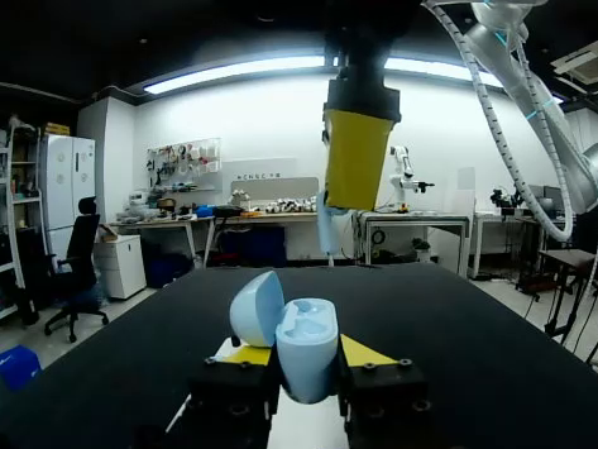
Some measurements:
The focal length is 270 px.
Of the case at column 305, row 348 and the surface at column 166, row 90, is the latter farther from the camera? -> Yes.
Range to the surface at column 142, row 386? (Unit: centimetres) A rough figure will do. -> 22 centimetres.
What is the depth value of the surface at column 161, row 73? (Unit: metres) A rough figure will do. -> 2.73 metres.
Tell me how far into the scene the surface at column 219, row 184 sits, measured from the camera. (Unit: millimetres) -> 3201 millimetres.
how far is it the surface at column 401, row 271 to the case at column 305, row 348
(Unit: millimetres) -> 597 millimetres.
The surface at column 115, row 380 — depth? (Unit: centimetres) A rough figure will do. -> 22 centimetres.
